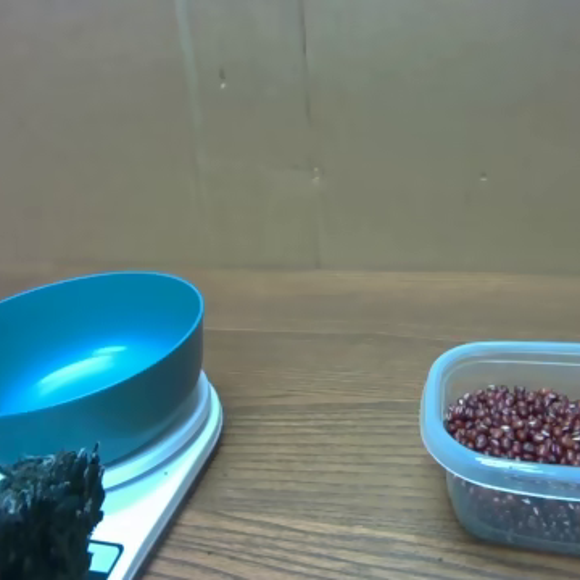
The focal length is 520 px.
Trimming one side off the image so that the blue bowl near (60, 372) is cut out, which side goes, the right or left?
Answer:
Left
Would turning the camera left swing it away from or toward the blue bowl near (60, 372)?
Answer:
Toward
